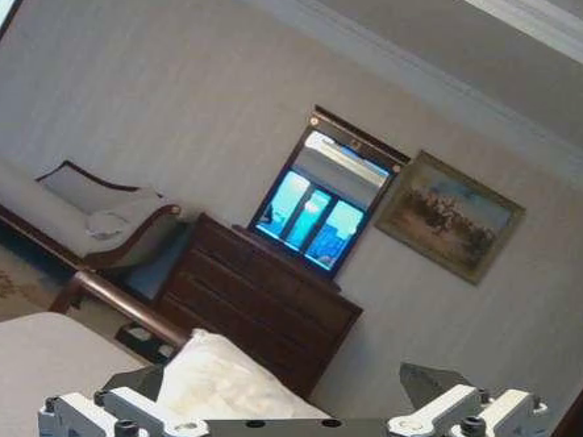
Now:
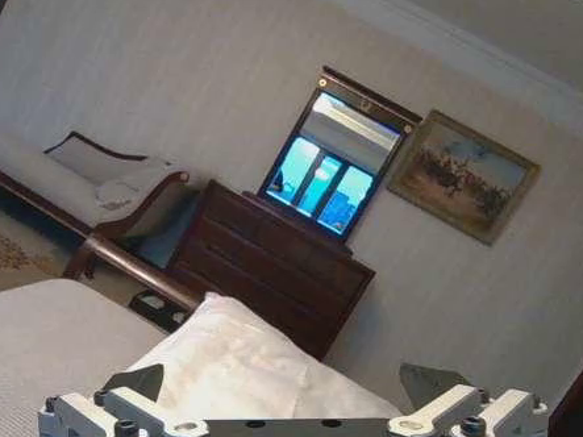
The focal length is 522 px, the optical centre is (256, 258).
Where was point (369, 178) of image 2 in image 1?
[358, 213]
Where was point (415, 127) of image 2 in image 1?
[403, 166]
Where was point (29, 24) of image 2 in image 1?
[27, 54]
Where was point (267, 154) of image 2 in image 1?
[259, 188]
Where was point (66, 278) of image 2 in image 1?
[53, 311]
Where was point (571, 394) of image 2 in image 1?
[556, 436]
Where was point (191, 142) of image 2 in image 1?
[183, 175]
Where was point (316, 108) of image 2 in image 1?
[308, 144]
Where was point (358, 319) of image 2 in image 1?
[345, 355]
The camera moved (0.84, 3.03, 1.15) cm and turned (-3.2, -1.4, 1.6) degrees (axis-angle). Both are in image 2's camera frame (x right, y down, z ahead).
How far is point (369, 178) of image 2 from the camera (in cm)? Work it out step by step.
Match in image 1: (358, 213)
Lens distortion: small
Without the rotation = (358, 213) rotated by (3.2, 1.4, -1.6) degrees = (370, 180)
Parallax in y = 180 − 178 = 2 px, too small to triangulate
Estimated depth ≈ 352.7 cm
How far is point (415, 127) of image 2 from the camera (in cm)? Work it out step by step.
Match in image 1: (403, 166)
Lens distortion: small
Without the rotation = (403, 166) rotated by (3.2, 1.4, -1.6) degrees = (416, 130)
Parallax in y = 130 − 127 = 3 px, too small to triangulate
Estimated depth ≈ 345.5 cm
